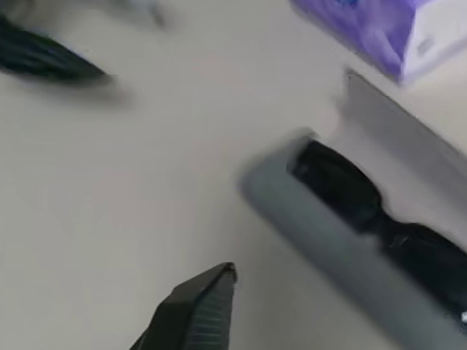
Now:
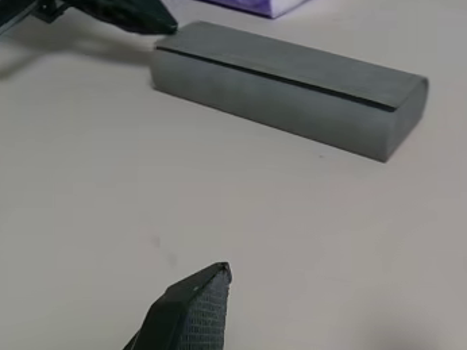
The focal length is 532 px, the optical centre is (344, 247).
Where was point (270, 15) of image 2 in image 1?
[400, 83]
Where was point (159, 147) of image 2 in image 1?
hidden
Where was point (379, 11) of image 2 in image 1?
out of view
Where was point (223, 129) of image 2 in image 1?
[292, 273]
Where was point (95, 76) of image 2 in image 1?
[190, 157]
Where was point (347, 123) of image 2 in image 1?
[413, 327]
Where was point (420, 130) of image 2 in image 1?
out of view
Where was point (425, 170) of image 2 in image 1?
out of view
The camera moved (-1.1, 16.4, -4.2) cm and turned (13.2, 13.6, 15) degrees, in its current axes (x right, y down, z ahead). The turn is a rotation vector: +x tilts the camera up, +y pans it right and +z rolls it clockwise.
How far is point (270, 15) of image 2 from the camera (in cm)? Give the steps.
In image 1: (400, 83)
Lens distortion: small
With the camera's turn undone = (400, 83) rotated by (-13.2, -13.6, -15) degrees = (247, 216)
Disparity in y = 216 − 15 = 201 px
Pixels from centre = 216 − 247 = -31 px
Depth = (focal length × move down − pixels from centre × move ahead) ÷ disparity = (532 × 16.4 − (-31) × (-4.2)) ÷ 201 = (8724.8 − 130.2) ÷ 201 = 8594.6 ÷ 201 = 42.8 cm
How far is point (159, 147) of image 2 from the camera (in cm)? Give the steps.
In image 1: hidden, so can't triangulate
Depth ≈ 29.2 cm
